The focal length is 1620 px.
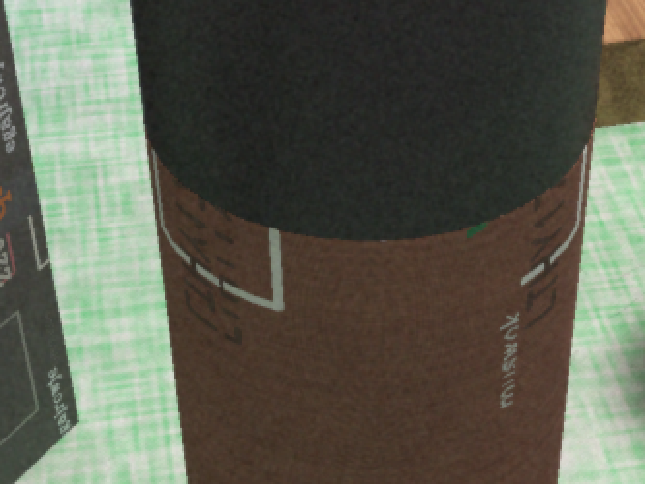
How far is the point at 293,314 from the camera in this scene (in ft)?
0.981

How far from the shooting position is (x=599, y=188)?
1.791ft

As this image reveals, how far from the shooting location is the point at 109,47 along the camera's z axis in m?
0.619

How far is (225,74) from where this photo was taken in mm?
272

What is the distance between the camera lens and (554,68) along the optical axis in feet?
0.908

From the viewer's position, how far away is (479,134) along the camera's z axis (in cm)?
27.4

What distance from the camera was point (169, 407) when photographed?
1.547ft
